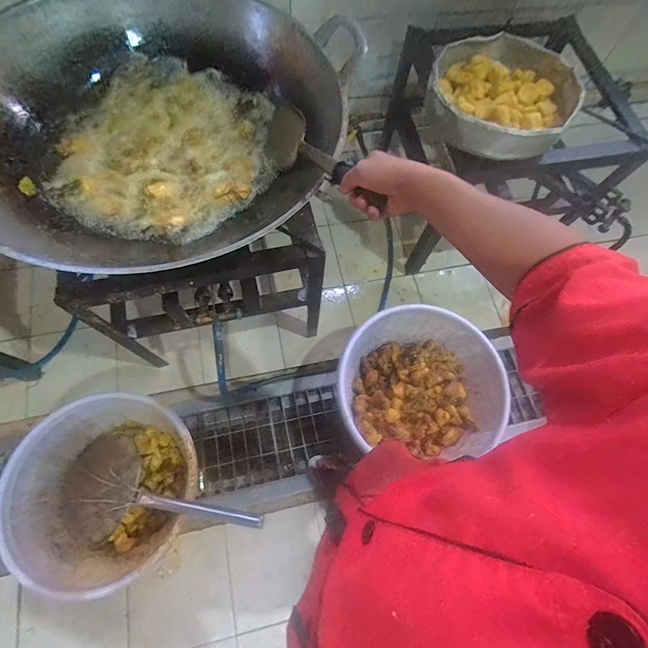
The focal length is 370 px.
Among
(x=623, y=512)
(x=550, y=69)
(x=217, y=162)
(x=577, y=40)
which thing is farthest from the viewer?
(x=577, y=40)

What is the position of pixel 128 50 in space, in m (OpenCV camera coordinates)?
(-0.483, -0.677, 0.908)

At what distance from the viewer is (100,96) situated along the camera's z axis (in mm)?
912

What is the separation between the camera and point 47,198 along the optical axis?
0.812 metres

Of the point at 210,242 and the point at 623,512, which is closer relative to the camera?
the point at 623,512

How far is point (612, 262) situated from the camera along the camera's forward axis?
32.0cm

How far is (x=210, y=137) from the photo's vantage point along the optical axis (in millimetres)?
920

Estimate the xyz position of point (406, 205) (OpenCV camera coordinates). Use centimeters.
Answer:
(10.4, -14.9, 46.0)

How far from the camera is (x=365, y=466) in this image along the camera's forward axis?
54.4 centimetres

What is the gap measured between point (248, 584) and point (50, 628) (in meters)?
0.553

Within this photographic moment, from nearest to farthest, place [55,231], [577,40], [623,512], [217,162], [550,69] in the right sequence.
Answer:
[623,512] → [55,231] → [217,162] → [550,69] → [577,40]

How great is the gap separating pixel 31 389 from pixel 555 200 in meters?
2.003

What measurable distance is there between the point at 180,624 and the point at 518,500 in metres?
1.339

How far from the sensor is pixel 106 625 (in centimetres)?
107.7

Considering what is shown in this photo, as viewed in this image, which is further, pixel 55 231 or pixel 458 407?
pixel 458 407

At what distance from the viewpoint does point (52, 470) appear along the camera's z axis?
3.525ft

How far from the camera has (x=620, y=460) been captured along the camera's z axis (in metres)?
0.182

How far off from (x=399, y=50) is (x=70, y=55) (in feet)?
3.364

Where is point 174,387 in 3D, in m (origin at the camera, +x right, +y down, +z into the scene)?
(-0.549, 0.232, 1.344)

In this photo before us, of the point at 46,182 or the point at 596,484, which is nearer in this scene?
the point at 596,484

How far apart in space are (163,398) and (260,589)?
70.8cm

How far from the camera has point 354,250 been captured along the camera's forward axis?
1597 mm

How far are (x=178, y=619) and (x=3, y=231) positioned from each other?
3.841ft
